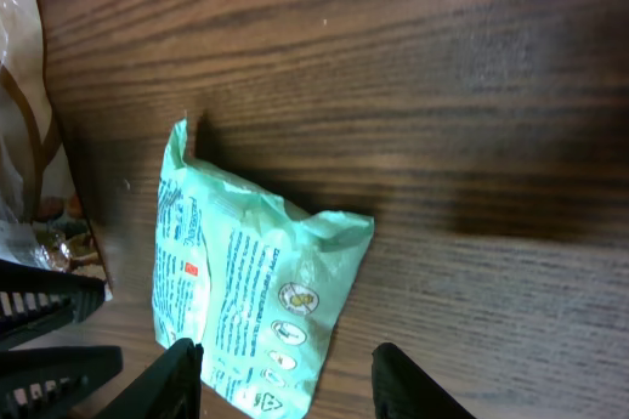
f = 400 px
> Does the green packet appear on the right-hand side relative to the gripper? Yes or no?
No.
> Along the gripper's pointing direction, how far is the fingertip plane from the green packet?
~3.1 centimetres.
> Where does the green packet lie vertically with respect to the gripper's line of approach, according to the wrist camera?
Up: 0.9 centimetres.
